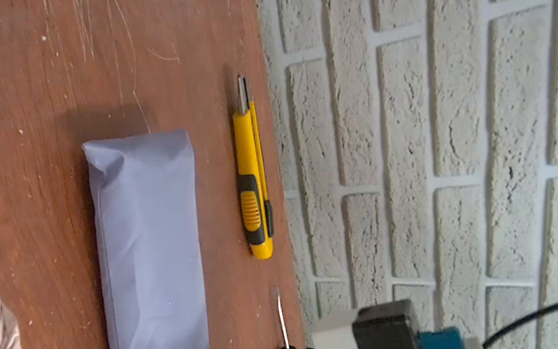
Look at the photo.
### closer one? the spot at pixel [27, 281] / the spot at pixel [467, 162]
the spot at pixel [27, 281]

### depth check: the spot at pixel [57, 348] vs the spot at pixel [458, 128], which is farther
the spot at pixel [458, 128]

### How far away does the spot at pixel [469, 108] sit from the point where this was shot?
about 20.5 inches

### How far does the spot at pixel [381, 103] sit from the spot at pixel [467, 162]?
about 3.9 inches

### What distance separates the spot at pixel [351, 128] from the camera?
about 21.7 inches

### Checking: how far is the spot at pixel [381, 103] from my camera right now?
about 21.2 inches

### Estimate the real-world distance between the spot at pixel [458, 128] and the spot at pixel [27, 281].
about 17.7 inches

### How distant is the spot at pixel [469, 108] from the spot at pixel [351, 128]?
about 4.2 inches

